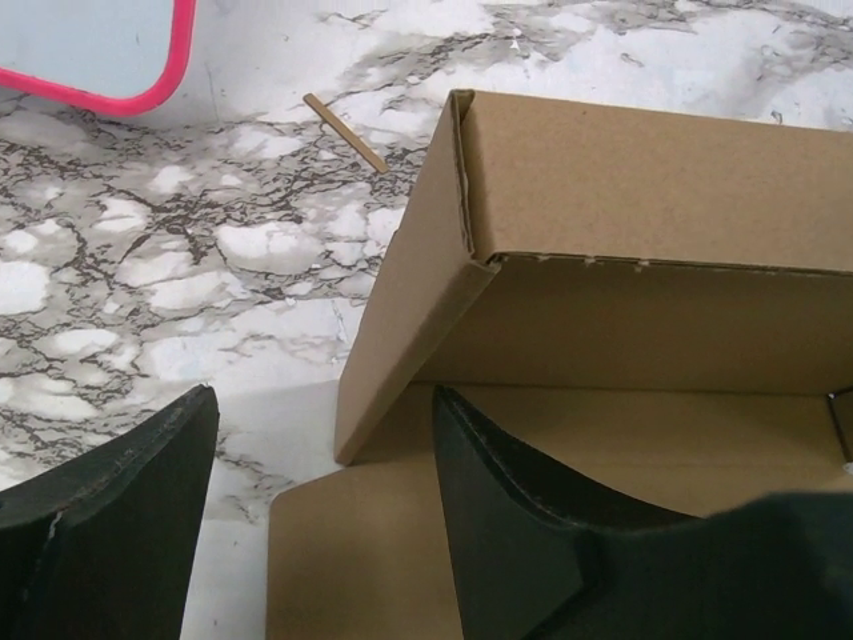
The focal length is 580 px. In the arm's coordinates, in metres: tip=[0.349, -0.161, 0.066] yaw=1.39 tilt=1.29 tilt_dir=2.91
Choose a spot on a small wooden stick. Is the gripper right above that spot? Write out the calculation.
Small wooden stick: pixel (311, 100)
Where the gripper would land: (306, 443)
Offset right in the image ≈ -0.001 m
Offset up in the image ≈ 0.146 m
Image right, in the arm's axes = (cos(yaw), sin(yaw)) = (cos(1.39), sin(1.39)) = (0.180, 0.984)
Image up, in the arm's axes = (-sin(yaw), cos(yaw)) = (-0.984, 0.180)
Move = offset right × image right + offset up × image up = -0.001 × (0.180, 0.984) + 0.146 × (-0.984, 0.180) = (-0.144, 0.025) m
Target = tip + move = (0.349, -0.161) + (-0.144, 0.025) = (0.205, -0.136) m
Distance to move = √((-0.144)² + 0.025²) = 0.146 m
Lined up (within 0.02 m)? 0.146 ≥ 0.02, so no
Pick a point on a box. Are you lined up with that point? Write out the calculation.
Box: pixel (579, 199)
Where the gripper would land: (306, 443)
Offset right in the image ≈ 0.028 m
Offset up in the image ≈ 0.005 m
Image right, in the arm's axes = (cos(yaw), sin(yaw)) = (cos(1.39), sin(1.39)) = (0.180, 0.984)
Image up, in the arm's axes = (-sin(yaw), cos(yaw)) = (-0.984, 0.180)
Move = offset right × image right + offset up × image up = 0.028 × (0.180, 0.984) + 0.005 × (-0.984, 0.180) = (0.000, 0.028) m
Target = tip + move = (0.349, -0.161) + (0.000, 0.028) = (0.349, -0.133) m
Distance to move = √(0.000² + 0.028²) = 0.028 m
Lined up (within 0.02 m)? 0.028 ≥ 0.02, so no
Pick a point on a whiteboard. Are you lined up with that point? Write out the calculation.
Whiteboard: pixel (92, 54)
Where the gripper would land: (306, 443)
Offset right in the image ≈ -0.078 m
Offset up in the image ≈ 0.119 m
Image right, in the arm's axes = (cos(yaw), sin(yaw)) = (cos(1.39), sin(1.39)) = (0.180, 0.984)
Image up, in the arm's axes = (-sin(yaw), cos(yaw)) = (-0.984, 0.180)
Move = offset right × image right + offset up × image up = -0.078 × (0.180, 0.984) + 0.119 × (-0.984, 0.180) = (-0.131, -0.055) m
Target = tip + move = (0.349, -0.161) + (-0.131, -0.055) = (0.218, -0.216) m
Distance to move = √((-0.131)² + (-0.055)²) = 0.142 m
Lined up (within 0.02 m)? 0.142 ≥ 0.02, so no
